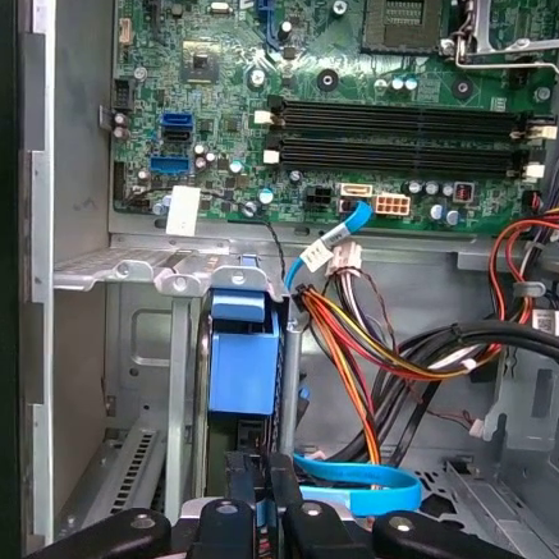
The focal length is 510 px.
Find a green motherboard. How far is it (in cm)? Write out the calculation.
Location: (297, 92)
Edges: (114, 86), (550, 103)
Size in pixels = √((550 − 114)² + (103 − 86)²) = 436 px
Real size ≈ 24.0 cm
Distance from the camera = focal length × real size ÷ size in pixels = 510 × 24.0 ÷ 436 = 28.1 cm
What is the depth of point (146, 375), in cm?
32.3
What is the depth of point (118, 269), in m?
0.158
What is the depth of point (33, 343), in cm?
15.2
